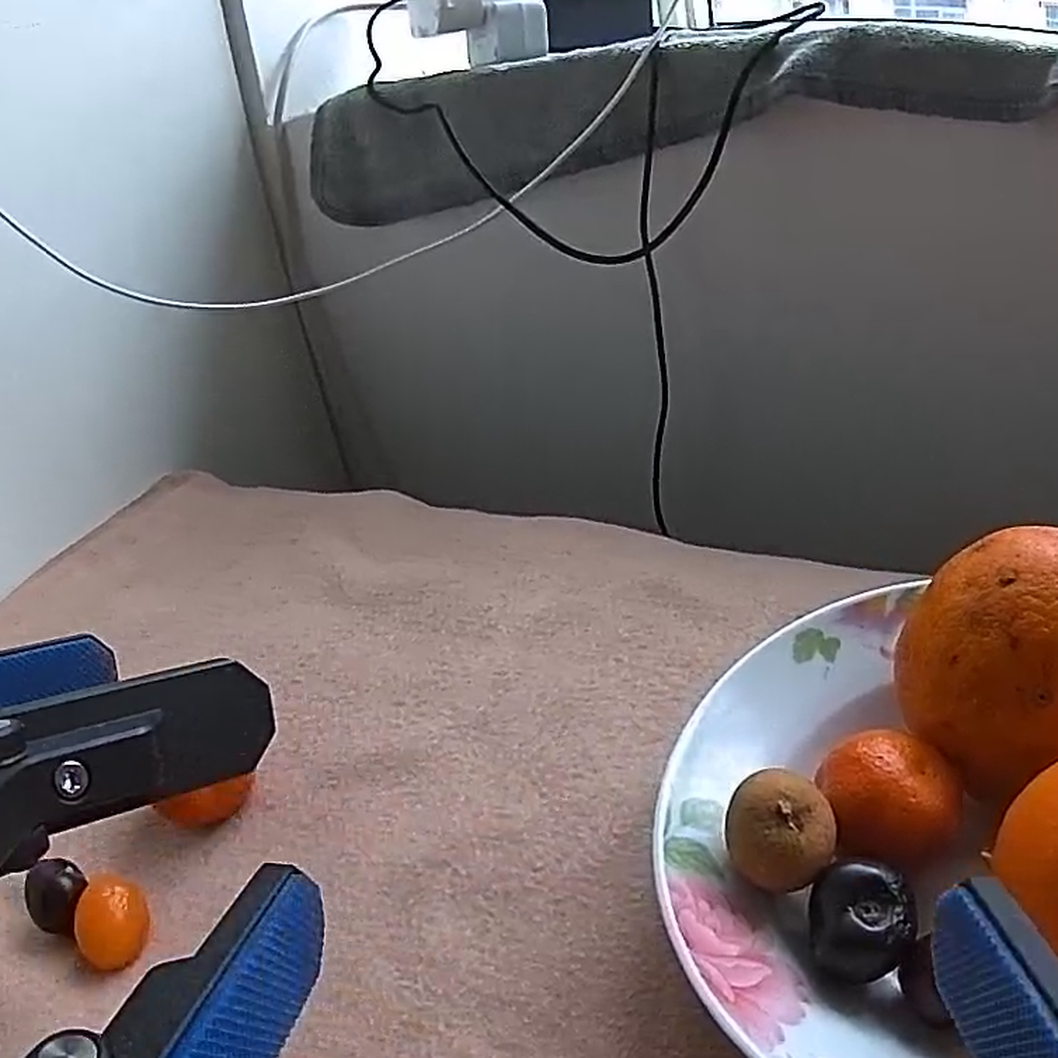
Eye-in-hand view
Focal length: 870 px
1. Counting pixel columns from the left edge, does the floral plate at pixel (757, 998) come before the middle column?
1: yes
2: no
2
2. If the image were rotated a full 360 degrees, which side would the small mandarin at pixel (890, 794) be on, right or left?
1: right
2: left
1
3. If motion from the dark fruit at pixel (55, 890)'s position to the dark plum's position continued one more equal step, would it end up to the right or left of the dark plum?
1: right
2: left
1
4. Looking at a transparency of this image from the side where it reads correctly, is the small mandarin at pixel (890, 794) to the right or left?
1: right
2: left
1
